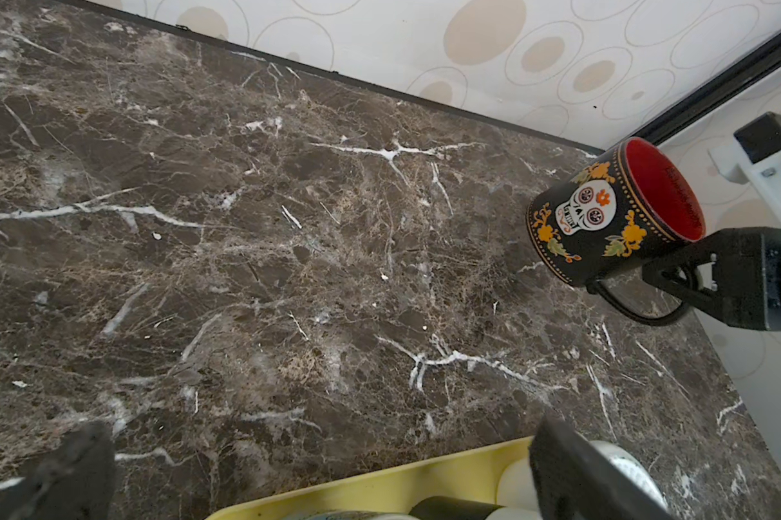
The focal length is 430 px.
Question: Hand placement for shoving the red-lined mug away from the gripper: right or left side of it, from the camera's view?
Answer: left

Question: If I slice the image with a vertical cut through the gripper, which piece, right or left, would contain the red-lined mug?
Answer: right

